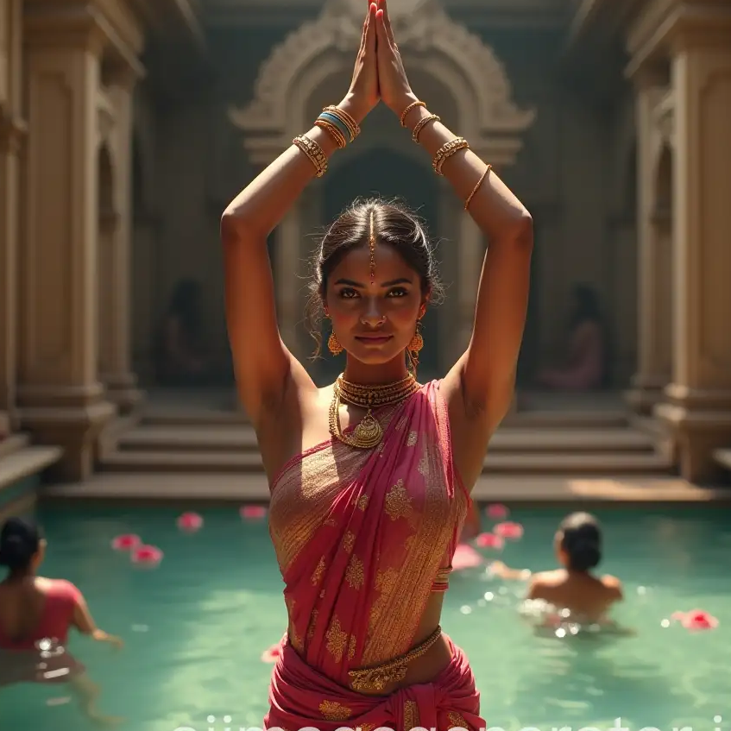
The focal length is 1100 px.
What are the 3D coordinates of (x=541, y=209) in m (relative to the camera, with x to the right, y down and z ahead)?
(2.11, -1.87, 13.14)

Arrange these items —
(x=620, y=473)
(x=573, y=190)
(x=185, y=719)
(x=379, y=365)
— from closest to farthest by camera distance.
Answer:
(x=379, y=365), (x=185, y=719), (x=620, y=473), (x=573, y=190)

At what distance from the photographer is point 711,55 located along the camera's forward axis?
26.7 feet

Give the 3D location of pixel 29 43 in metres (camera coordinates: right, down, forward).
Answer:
(-2.53, -2.42, 8.22)

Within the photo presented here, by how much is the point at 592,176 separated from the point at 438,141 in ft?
37.9

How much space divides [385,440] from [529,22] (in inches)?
441

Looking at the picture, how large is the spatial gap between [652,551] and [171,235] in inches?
326

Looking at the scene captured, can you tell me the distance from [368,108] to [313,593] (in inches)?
35.7

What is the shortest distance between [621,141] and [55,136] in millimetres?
6709

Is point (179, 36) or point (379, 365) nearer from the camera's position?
point (379, 365)

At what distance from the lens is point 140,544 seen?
654 centimetres

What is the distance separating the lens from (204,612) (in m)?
5.26

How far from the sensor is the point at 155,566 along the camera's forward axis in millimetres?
6120

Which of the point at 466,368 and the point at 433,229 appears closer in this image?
the point at 466,368

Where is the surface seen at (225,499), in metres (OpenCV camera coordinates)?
(-0.98, 0.94, 7.69)

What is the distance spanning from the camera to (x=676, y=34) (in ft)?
27.1

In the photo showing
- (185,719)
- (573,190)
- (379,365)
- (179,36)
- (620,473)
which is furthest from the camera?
(573,190)

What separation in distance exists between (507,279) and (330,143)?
0.42 metres

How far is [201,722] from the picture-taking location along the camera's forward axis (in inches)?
152

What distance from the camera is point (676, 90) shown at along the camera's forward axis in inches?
330

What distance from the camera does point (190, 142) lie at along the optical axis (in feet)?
43.1

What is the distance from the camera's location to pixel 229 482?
8.14 meters

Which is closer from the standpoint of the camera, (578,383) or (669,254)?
(669,254)
